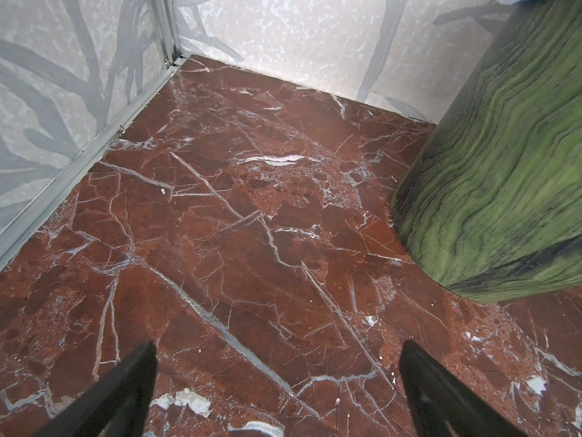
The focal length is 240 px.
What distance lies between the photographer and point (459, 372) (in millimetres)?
255

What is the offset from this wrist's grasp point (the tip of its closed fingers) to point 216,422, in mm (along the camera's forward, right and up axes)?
(107, -56, -108)

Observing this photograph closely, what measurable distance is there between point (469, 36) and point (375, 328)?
0.42 metres

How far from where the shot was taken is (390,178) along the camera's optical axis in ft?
1.23

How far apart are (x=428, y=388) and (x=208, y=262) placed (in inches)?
9.03

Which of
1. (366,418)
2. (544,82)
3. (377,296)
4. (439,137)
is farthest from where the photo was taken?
(377,296)

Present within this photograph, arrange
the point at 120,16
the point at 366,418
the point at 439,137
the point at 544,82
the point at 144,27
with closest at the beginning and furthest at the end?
the point at 544,82
the point at 366,418
the point at 439,137
the point at 120,16
the point at 144,27

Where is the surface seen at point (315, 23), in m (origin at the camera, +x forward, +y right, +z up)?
(0.411, 0.041, 0.304)

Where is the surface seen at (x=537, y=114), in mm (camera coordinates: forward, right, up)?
(167, 158, 62)

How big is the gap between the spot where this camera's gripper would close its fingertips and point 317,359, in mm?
165

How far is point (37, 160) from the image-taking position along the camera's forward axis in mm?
307

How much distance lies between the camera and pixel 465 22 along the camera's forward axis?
374mm

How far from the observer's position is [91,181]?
288 mm

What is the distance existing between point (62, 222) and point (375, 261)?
361 mm

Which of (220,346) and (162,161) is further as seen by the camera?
(162,161)

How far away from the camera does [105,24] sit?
350 millimetres

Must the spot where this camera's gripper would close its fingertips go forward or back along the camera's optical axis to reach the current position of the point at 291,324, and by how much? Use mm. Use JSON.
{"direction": "forward", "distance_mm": 155}

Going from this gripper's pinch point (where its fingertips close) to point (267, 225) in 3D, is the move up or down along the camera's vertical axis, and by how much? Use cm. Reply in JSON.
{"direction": "up", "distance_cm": 4.3}

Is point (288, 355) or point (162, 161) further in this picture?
point (162, 161)

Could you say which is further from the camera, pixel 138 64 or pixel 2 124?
pixel 138 64

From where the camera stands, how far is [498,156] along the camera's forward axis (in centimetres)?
19.4

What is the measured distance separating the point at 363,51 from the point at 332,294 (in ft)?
1.27

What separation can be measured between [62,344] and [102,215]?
0.413ft

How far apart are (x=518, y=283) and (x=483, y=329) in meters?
0.07

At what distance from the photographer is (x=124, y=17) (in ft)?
1.24

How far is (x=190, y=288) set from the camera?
0.816 ft

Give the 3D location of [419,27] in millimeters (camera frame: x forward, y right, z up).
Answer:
(388, 197, 275)
